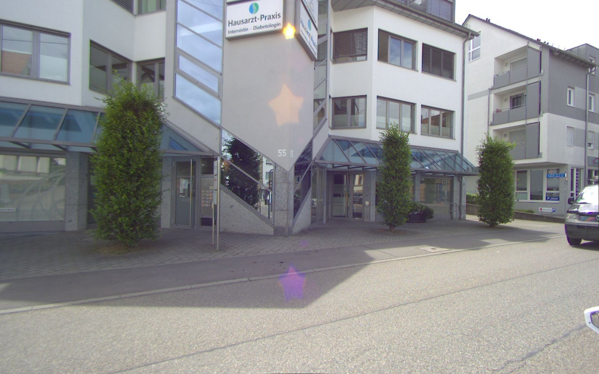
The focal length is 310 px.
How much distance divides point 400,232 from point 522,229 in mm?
5797

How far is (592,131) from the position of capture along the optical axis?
81.7 ft

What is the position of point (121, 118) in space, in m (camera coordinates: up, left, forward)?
(1.59, 4.21, 7.18)

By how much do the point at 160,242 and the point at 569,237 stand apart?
12447 millimetres

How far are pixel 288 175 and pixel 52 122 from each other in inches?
291

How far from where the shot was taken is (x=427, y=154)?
15.8 m

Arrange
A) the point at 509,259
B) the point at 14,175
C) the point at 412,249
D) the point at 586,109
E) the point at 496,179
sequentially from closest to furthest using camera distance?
1. the point at 509,259
2. the point at 412,249
3. the point at 14,175
4. the point at 496,179
5. the point at 586,109

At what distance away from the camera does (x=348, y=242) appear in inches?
344

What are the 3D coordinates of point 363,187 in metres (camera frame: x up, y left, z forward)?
(0.08, -3.04, 15.05)

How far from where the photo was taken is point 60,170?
9766mm

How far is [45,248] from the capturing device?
707 cm

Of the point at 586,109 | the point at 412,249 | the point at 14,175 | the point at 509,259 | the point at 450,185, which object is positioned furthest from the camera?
the point at 586,109

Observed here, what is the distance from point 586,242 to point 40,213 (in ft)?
56.2

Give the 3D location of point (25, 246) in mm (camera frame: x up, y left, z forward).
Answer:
(-1277, 6388, 7102)

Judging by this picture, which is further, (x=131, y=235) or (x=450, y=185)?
(x=450, y=185)

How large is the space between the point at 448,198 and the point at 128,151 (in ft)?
53.6

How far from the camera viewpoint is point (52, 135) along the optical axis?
835cm

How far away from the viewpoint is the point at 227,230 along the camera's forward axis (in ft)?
32.3

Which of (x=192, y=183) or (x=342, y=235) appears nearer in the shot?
(x=342, y=235)

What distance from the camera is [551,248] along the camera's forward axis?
8.50 meters

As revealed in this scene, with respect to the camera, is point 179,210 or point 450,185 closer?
point 179,210

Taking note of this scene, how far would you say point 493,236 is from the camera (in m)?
10.6

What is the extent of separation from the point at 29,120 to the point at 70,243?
4.40 meters
